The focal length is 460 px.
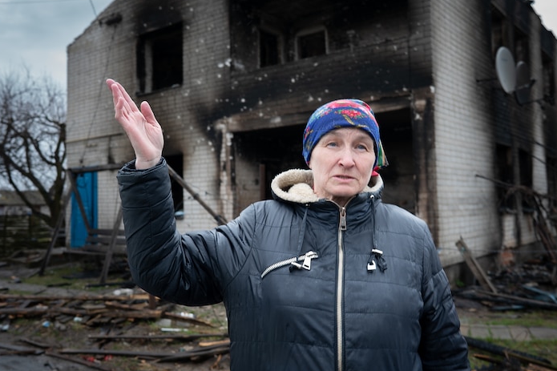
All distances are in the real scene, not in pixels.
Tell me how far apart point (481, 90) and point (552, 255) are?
3.50 m

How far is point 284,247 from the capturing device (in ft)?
5.45

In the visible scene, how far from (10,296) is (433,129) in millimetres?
7489

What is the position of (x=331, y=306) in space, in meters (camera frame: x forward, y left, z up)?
(1.54, -0.18, -0.40)

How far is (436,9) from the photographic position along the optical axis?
7.92 metres

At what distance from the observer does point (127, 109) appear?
156 cm

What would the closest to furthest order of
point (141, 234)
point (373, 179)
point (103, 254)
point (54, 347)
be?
point (141, 234) < point (373, 179) < point (54, 347) < point (103, 254)

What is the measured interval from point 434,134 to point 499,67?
3340mm

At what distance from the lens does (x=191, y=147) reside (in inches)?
420

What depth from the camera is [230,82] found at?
1006 centimetres

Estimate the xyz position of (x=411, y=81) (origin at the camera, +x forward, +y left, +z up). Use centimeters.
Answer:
(786, -227, 178)

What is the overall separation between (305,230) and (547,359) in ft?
13.9

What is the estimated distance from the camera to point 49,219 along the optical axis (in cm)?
1865

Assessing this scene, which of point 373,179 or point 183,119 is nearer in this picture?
point 373,179

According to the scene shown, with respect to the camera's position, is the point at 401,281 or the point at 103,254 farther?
the point at 103,254

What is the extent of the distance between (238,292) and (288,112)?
777 centimetres

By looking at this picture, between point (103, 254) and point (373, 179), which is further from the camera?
point (103, 254)

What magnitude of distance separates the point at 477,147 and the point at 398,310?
857 cm

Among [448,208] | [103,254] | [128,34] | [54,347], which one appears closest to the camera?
[54,347]

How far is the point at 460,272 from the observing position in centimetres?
854

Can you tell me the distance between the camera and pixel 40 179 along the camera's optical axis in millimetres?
19440

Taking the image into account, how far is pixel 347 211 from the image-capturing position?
67.6 inches

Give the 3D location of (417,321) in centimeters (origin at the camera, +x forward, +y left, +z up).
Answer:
(164, -49, -48)
